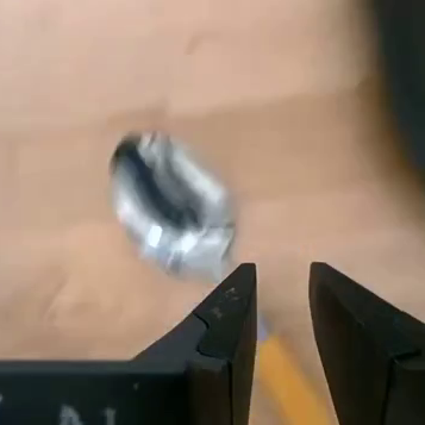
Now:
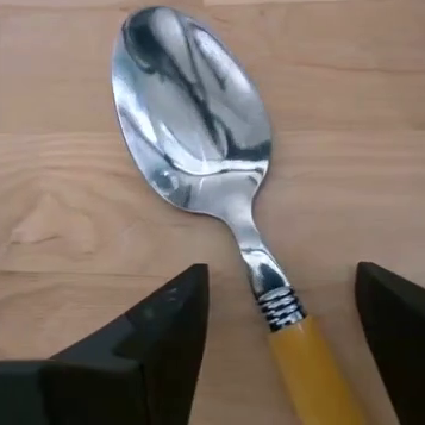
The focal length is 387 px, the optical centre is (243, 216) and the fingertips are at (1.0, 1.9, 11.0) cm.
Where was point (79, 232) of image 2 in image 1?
[100, 303]
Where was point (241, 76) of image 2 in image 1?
[202, 174]
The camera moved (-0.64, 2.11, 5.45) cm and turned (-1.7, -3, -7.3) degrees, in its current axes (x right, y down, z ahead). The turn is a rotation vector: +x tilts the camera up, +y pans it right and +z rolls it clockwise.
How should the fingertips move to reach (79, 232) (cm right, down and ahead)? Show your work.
Same point in image 1: (100, 303)
Lens distortion: small
With the camera's turn undone = (100, 303) rotated by (1.7, 3, 7.3) degrees = (114, 272)
Disparity in y = 272 - 232 = 40 px
Pixels from centre = 272 - 216 = 56 px
Depth = (focal length * move down - pixels from centre * move ahead) / disparity = (387 * 2.11 - 56 * 5.45) / 40 = (816.57 - 305.2) / 40 = 511.37 / 40 = 12.8 cm
Right of the camera = (x - centre x) * depth / focal length = (79 - 243) * 12.8 / 387 = -5.4 cm
Down from the camera = (y - centre y) * depth / focal length = (232 - 216) * 12.8 / 387 = 0.5 cm
From the fingertips = (right, down, depth) - fingertips = (-5.4, 0.5, 12.8) - (1.0, 1.9, 11.0) = (-6.4, -1.4, 1.8) cm
Is that point where the fingertips would close? no
